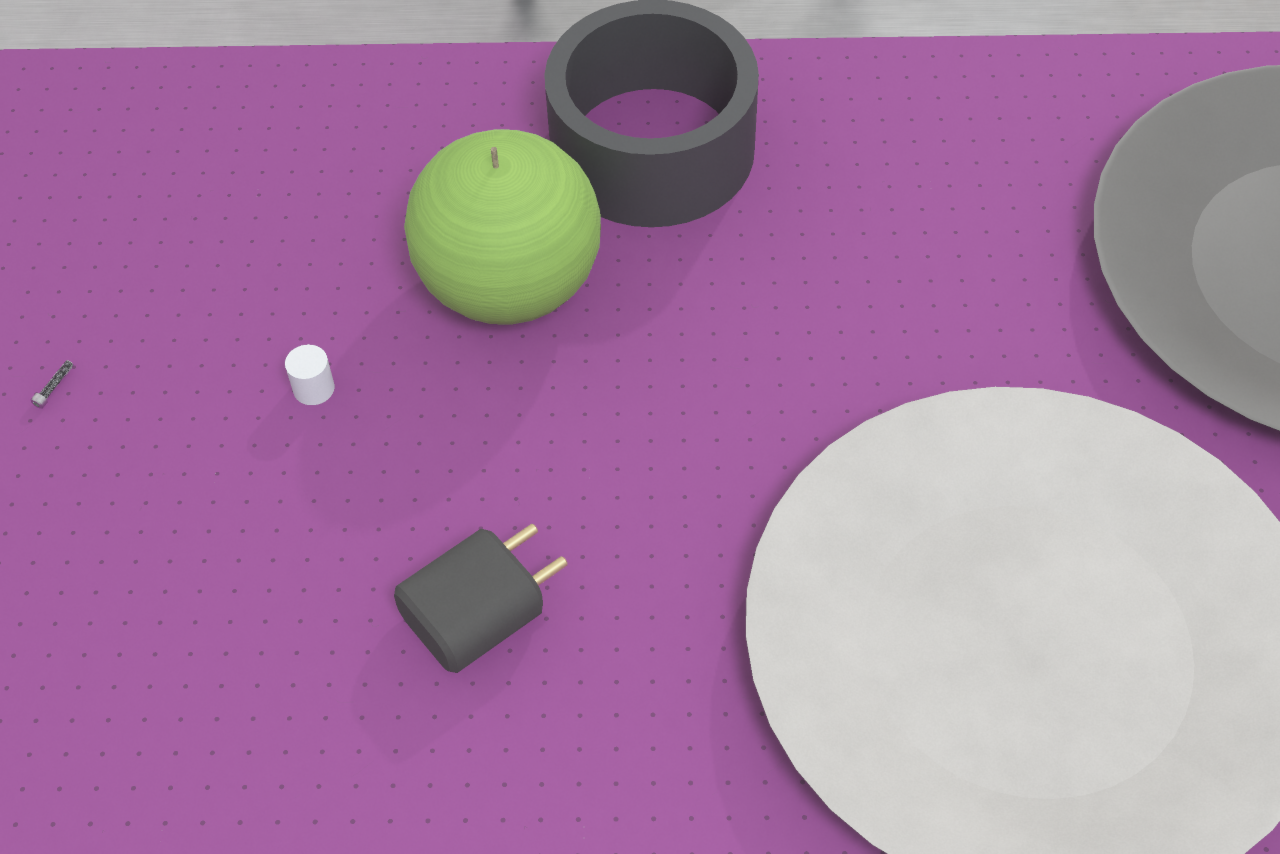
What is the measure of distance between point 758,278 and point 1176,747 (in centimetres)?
26.7

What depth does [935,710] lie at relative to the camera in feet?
2.22

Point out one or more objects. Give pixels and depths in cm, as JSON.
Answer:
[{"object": "charger", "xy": [472, 597], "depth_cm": 68.1}]

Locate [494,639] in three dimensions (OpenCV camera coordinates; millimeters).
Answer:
(-55, 80, 685)

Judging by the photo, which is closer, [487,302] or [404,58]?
[487,302]

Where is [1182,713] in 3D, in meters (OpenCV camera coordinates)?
(0.201, 0.106, 0.673)

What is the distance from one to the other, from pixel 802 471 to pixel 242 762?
0.24 m

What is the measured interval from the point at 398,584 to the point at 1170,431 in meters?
0.31

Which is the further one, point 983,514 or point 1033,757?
point 983,514

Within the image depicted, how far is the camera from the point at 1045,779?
65.9 centimetres

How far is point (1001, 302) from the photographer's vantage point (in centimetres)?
78.6

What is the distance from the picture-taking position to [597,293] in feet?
2.60

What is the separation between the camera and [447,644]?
0.67 meters

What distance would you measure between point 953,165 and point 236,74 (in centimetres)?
34.3

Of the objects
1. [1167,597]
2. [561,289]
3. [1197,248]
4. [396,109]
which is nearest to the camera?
[1167,597]

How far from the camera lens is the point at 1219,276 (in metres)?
0.79

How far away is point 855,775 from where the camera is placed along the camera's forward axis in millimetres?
650

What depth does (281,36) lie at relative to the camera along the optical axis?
205.5 centimetres
